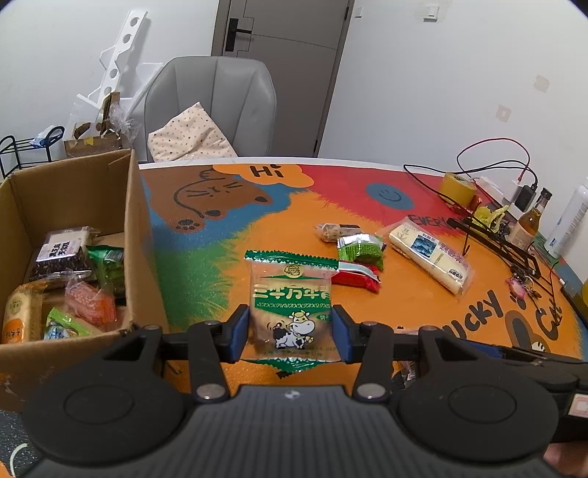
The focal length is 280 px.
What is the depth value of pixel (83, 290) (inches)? 6.8 inches
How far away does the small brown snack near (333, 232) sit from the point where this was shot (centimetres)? 32.0 centimetres
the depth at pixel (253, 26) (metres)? 1.323 metres
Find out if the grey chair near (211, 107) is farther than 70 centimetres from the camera yes
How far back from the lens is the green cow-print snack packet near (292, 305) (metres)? 0.148 metres
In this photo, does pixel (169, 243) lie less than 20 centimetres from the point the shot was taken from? no
